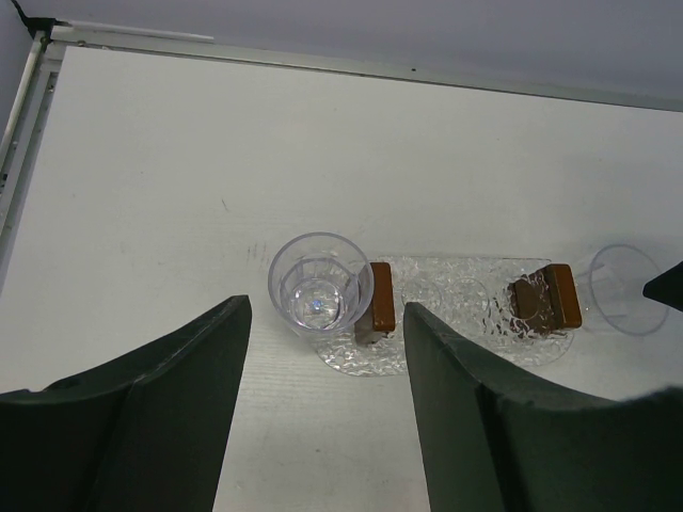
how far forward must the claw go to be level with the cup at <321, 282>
Approx. 169 millimetres
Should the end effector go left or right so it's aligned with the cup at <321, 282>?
Left
